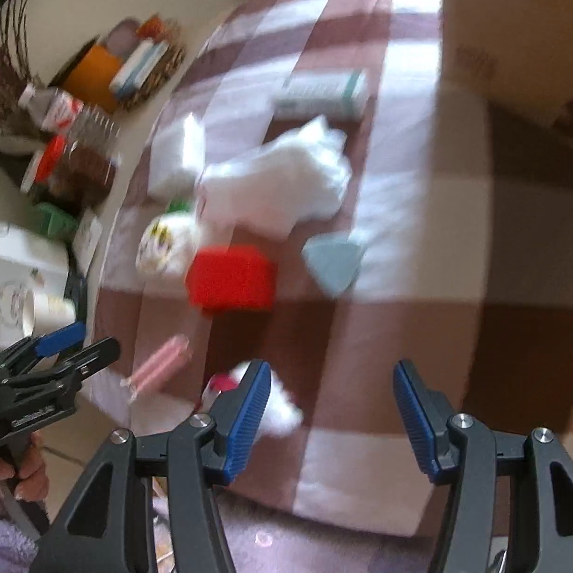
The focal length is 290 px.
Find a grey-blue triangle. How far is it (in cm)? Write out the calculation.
Location: (331, 257)
Edges: (307, 241), (355, 277)
Size in the image = sqrt((355 - 307)^2 + (277 - 241)^2) = 60 px
Real size ≈ 4.3 cm
Distance = focal length * real size / size in the image = 290 * 4.3 / 60 = 20.8 cm
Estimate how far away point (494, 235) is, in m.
0.193
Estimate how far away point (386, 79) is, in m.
0.235
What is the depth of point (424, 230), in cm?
20.8
